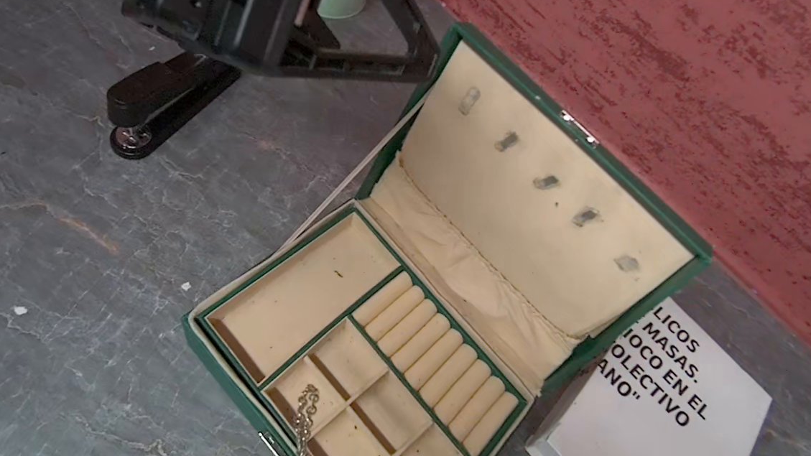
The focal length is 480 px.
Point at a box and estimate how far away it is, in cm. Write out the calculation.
Pixel: (445, 297)
Edge pixels: (336, 207), (540, 394)
Span in pixels = √((540 − 336)² + (394 − 207)²) = 277 px
Physical span ≈ 22.9 cm
Distance from the camera = focal length × physical span ÷ span in pixels = 480 × 22.9 ÷ 277 = 39.7 cm
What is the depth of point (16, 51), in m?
0.460
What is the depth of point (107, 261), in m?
0.404
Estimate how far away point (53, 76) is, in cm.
46.0
